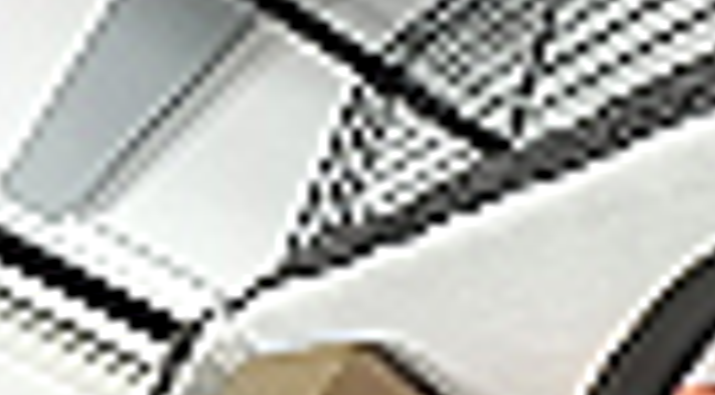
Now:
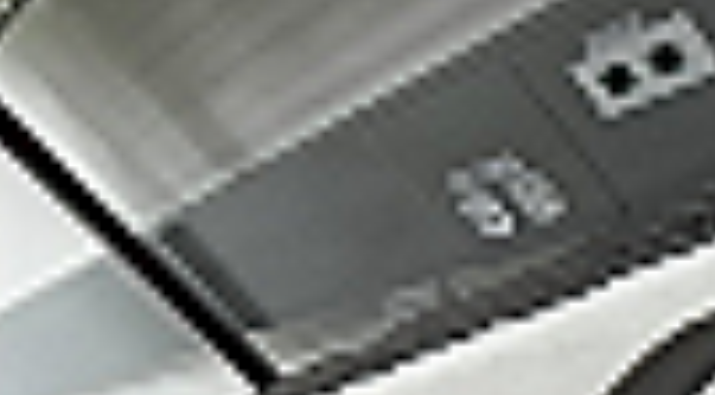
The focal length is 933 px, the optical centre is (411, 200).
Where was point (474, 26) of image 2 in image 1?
out of view
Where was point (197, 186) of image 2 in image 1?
out of view
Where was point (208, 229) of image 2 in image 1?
out of view
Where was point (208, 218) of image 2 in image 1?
out of view
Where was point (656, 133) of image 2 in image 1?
out of view
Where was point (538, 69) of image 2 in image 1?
out of view
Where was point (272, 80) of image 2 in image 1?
out of view
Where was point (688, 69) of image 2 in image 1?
out of view
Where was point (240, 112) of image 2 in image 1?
out of view
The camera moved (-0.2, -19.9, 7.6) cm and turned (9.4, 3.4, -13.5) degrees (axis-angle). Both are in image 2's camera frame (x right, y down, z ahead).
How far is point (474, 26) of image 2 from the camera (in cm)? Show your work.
Same point in image 1: out of view, so can't triangulate
Depth ≈ 51.5 cm
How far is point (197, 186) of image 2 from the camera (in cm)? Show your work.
Same point in image 1: out of view, so can't triangulate
Depth ≈ 75.8 cm
